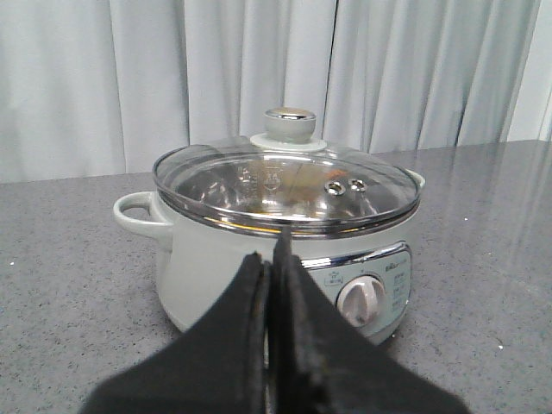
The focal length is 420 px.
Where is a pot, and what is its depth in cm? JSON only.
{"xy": [368, 217], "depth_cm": 30.0}
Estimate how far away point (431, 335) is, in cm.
40.2
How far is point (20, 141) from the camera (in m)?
0.70
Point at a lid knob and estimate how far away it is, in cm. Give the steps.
Position in the image: (290, 125)
Endpoints: (266, 125), (315, 125)
Apparent size = 315 - 266 = 49 px
Actual size: about 4.3 cm
Distance from the camera = focal length * actual size / apparent size = 420 * 4.3 / 49 = 36.9 cm
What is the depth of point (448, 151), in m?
1.01
